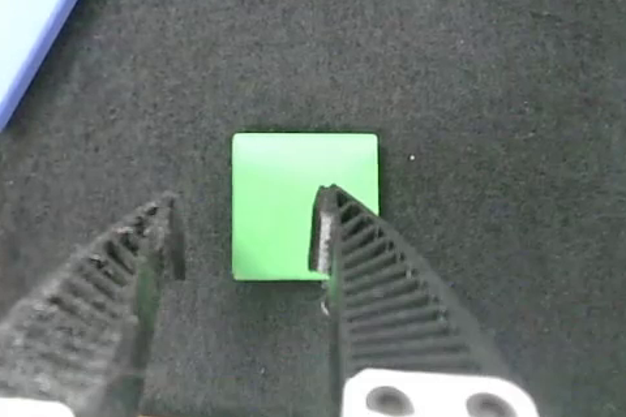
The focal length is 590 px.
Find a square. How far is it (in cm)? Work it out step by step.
Position in the image: (303, 201)
Opposite edges: (305, 133), (305, 280)
Size in the image = 280 − 133 = 147 px
Actual size ≈ 3.6 cm
Distance = focal length × actual size ÷ size in the image = 590 × 3.6 ÷ 147 = 14.4 cm
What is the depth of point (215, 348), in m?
0.15
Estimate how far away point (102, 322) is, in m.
0.09
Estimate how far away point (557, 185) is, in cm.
15.2
